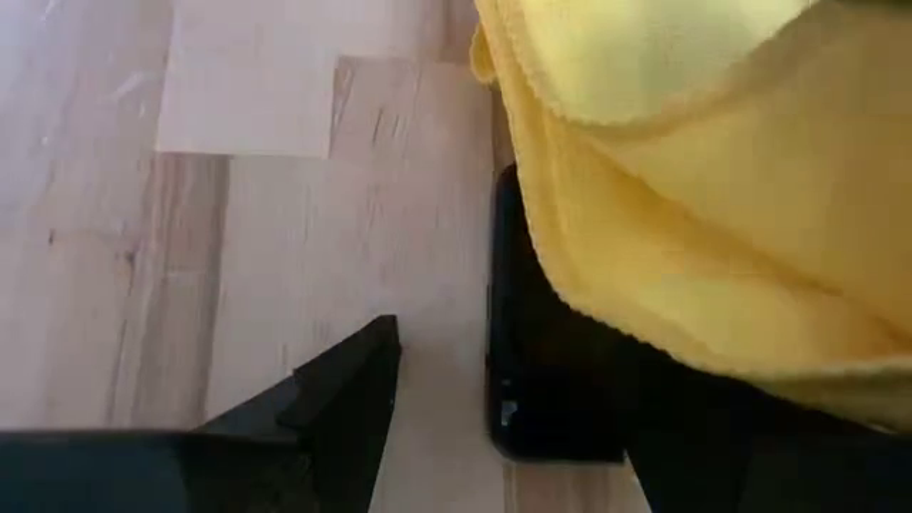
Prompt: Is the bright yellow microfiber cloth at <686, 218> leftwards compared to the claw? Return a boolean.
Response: false

